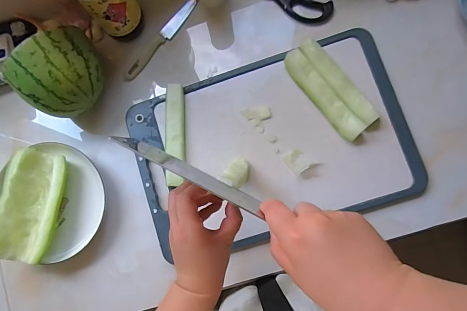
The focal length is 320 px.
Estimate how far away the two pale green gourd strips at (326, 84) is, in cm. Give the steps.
Edge pixels: (295, 48), (364, 129)
Real span ≈ 16.9 cm
Span in the image = √((364 - 295)² + (129 - 48)²) = 106 px
Distance = focal length · real span / span in the image = 320 · 16.9 / 106 = 51.0 cm
